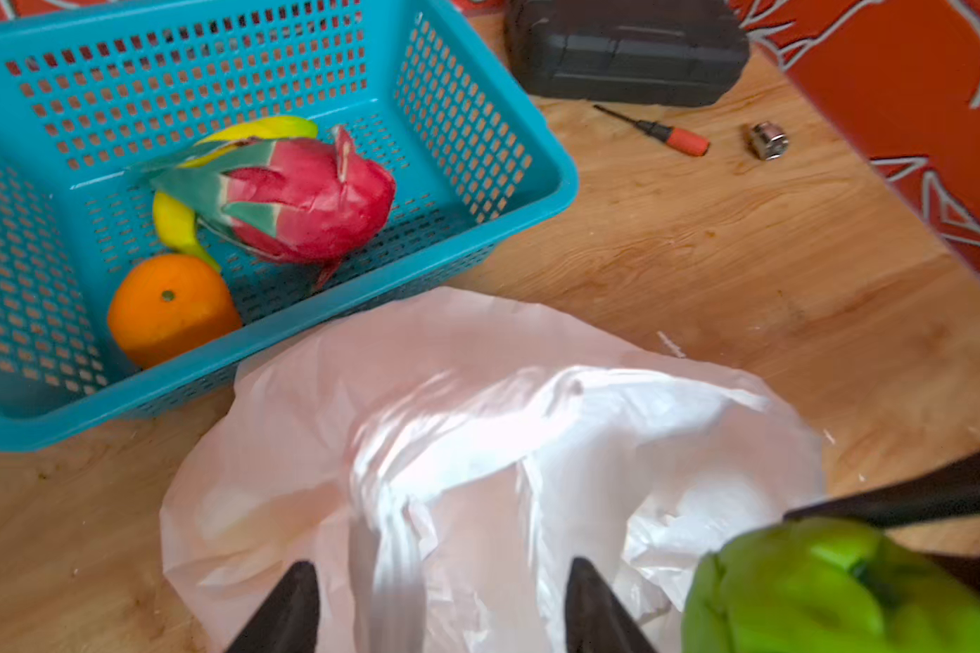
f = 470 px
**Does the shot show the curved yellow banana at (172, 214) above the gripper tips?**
Yes.

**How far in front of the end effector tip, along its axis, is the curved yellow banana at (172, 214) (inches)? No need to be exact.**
11 in in the pointing direction.

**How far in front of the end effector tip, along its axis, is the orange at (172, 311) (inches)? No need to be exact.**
8 in in the pointing direction.

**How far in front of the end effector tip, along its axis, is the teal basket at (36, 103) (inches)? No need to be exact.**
11 in in the pointing direction.

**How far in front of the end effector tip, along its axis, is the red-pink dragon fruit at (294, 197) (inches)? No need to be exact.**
9 in in the pointing direction.

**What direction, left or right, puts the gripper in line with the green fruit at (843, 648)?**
Hmm, right.

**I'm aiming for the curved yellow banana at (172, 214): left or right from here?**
The curved yellow banana at (172, 214)? left.

